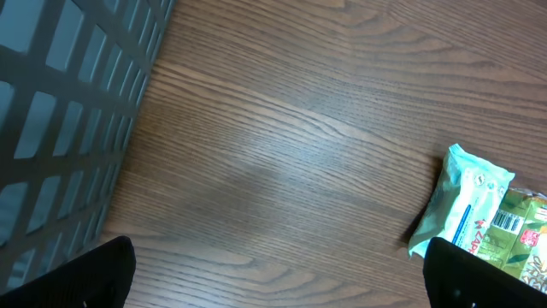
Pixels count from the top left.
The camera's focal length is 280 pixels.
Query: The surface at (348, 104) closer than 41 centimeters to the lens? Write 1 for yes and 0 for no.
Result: 1
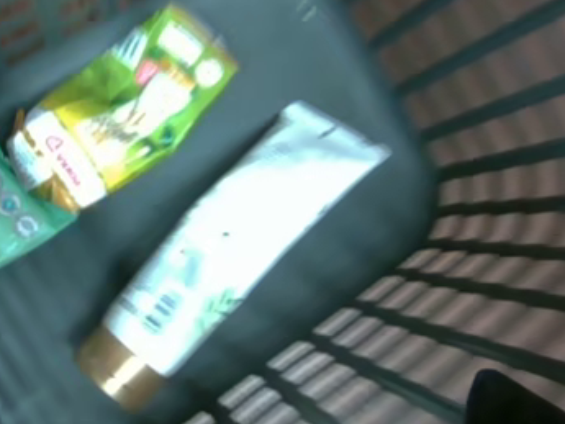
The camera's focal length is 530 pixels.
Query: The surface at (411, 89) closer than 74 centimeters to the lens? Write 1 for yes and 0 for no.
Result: 1
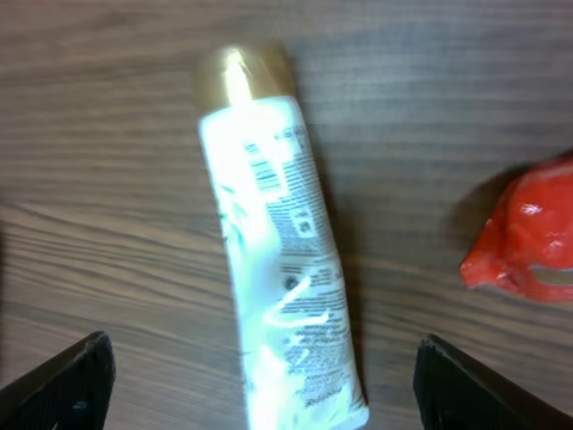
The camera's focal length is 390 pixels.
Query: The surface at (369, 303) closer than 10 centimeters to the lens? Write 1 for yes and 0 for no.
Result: 0
